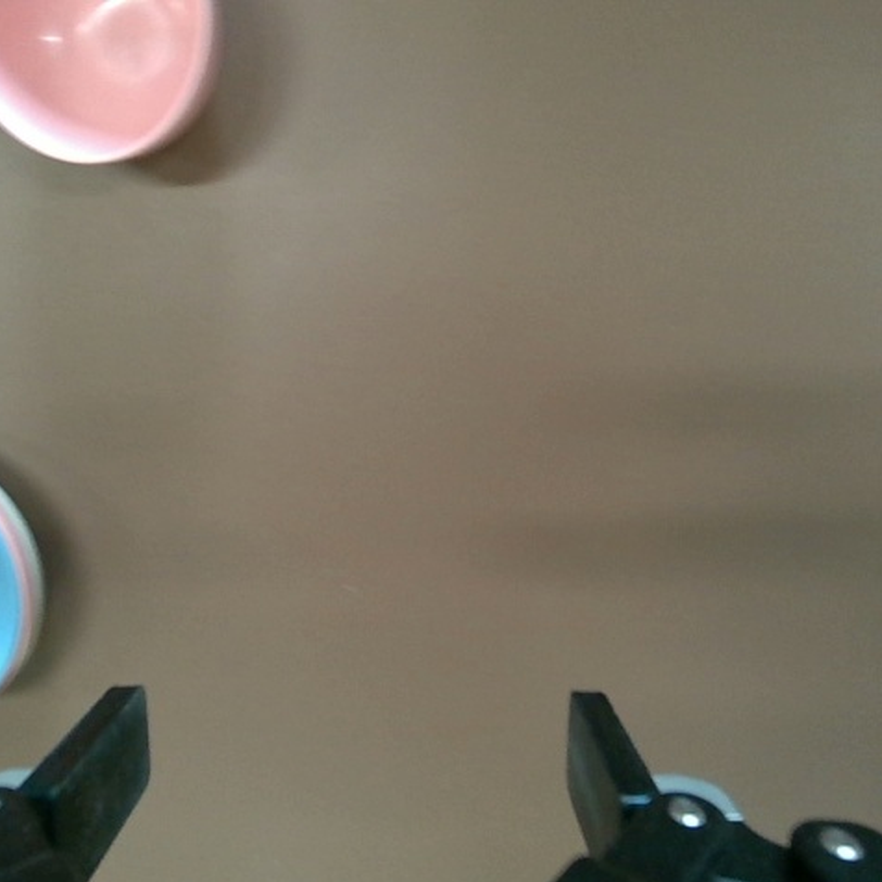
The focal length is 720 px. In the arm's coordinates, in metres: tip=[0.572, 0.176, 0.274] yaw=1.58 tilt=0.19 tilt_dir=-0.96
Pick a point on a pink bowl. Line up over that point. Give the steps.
Pink bowl: pixel (84, 71)
Going straight down, the gripper lands at: (460, 446)
Gap right in the image ~ -0.212 m
Gap up in the image ~ 0.215 m
Image right, in the arm's axes = (cos(yaw), sin(yaw)) = (cos(1.58), sin(1.58)) = (-0.009, 1.000)
Image up, in the arm's axes = (-sin(yaw), cos(yaw)) = (-1.000, -0.009)
Move = gap right * image right + gap up * image up = -0.212 * (-0.009, 1.000) + 0.215 * (-1.000, -0.009) = (-0.213, -0.214) m
New position = tip + move = (0.572, 0.176) + (-0.213, -0.214) = (0.359, -0.038) m
Distance to move = sqrt((-0.213)**2 + (-0.214)**2) = 0.302 m
Lined up before moving (within 0.02 m)? 0.302 >= 0.02, so no
